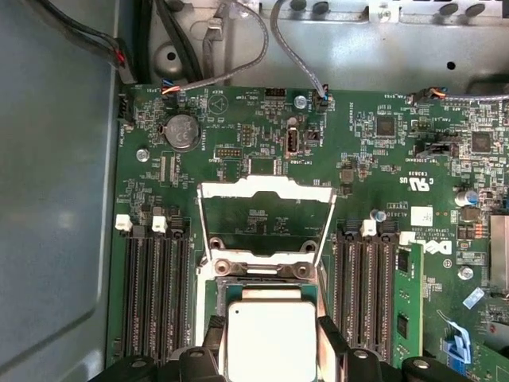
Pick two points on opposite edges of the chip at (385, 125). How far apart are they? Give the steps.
Physical size ≈ 1.2 cm
Edges: (385, 116), (385, 136)
Size in the image = 136 − 116 = 20 px
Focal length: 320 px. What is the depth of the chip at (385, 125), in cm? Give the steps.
Depth = focal length × physical size ÷ size in the image = 320 × 1.2 ÷ 20 = 19.2 cm
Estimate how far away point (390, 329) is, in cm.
17.8
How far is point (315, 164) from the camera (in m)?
0.189
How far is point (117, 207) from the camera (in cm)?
18.9
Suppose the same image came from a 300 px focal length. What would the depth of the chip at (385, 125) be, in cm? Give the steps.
Depth = focal length × physical size ÷ size in the image = 300 × 1.2 ÷ 20 = 18.0 cm
